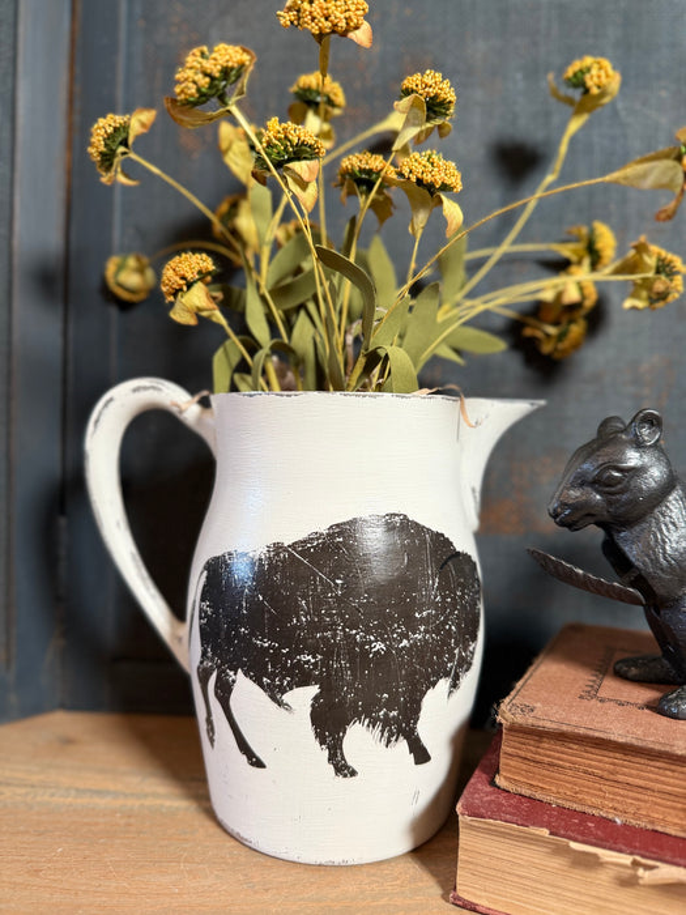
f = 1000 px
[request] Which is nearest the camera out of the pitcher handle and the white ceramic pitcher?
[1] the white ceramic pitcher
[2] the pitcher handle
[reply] 1
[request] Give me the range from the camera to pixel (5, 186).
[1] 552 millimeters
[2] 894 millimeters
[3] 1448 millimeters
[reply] 1
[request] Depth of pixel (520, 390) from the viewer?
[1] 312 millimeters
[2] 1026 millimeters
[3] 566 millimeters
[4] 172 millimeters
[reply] 3
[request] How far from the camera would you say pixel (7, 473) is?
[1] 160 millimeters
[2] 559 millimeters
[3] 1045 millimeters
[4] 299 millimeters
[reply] 2
